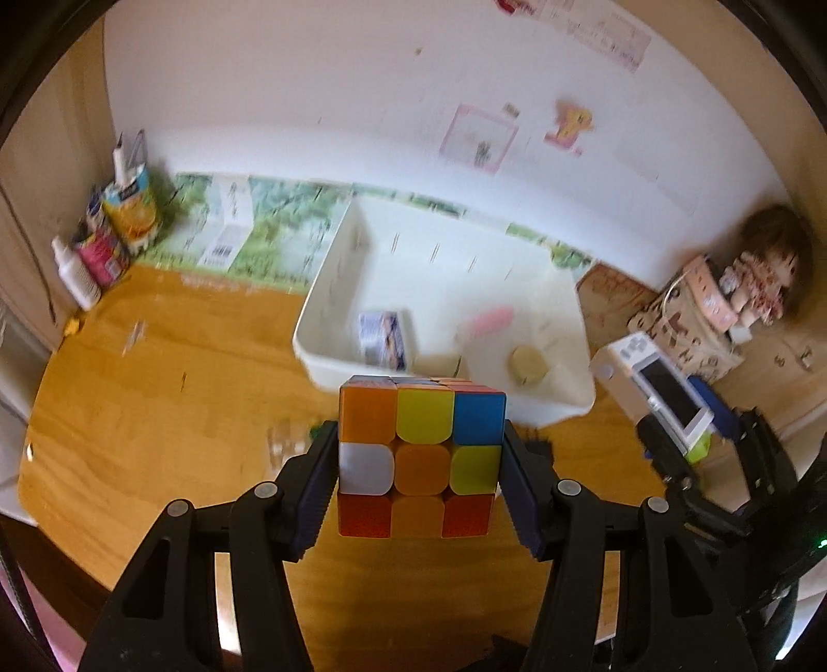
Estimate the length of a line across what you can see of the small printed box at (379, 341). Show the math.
Real size: about 4.9 cm
Edges: (358, 344), (403, 339)
Apparent size = sqrt((403 - 358)^2 + (344 - 339)^2) = 45 px
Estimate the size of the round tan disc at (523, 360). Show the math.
Real size: about 5.4 cm
Edges: (516, 347), (537, 383)
Apparent size = sqrt((537 - 516)^2 + (383 - 347)^2) = 42 px
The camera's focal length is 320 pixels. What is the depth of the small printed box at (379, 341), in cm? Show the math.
Distance from the camera = focal length * real size / apparent size = 320 * 4.9 / 45 = 34.8 cm
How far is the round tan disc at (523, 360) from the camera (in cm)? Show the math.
Distance from the camera = focal length * real size / apparent size = 320 * 5.4 / 42 = 41.1 cm
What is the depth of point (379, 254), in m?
0.449
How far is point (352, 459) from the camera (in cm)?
9.4
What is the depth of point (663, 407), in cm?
14.2
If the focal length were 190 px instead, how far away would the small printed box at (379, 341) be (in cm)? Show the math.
Distance from the camera = focal length * real size / apparent size = 190 * 4.9 / 45 = 20.7 cm
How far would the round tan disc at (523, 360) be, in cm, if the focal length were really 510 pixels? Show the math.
Distance from the camera = focal length * real size / apparent size = 510 * 5.4 / 42 = 65.6 cm
